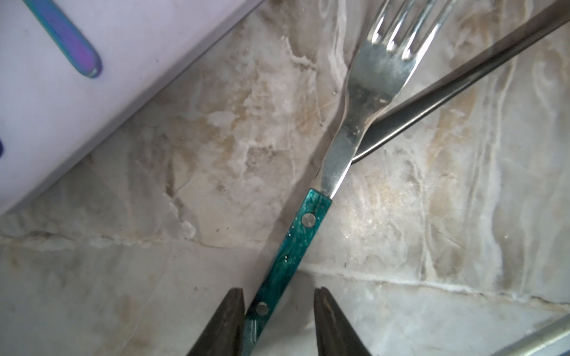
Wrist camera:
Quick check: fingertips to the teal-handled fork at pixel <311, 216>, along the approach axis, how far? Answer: 1.2 cm.
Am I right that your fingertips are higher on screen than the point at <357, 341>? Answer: Yes.
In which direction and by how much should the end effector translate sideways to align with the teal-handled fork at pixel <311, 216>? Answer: 1.3 cm to the right.
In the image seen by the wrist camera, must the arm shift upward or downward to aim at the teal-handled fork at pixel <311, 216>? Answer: Up.
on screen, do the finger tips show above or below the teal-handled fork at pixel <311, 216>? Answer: Below.
